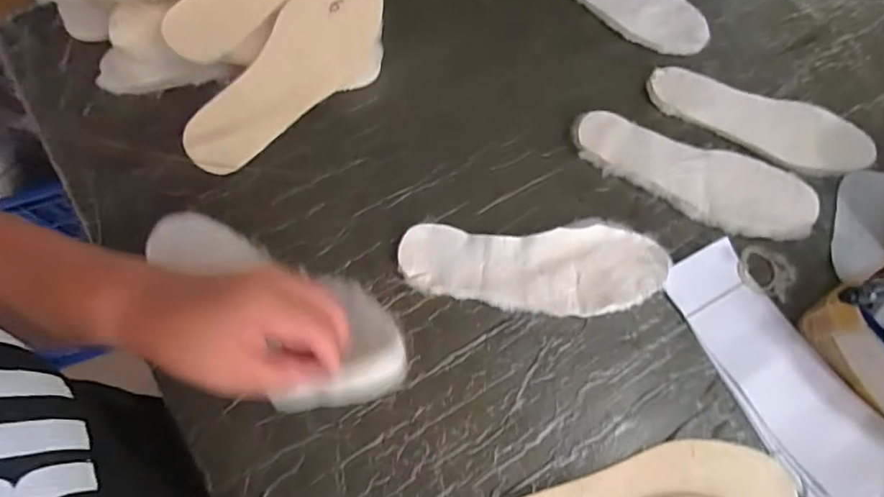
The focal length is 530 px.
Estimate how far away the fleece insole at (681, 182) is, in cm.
60.1
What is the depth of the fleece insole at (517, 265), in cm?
54.1
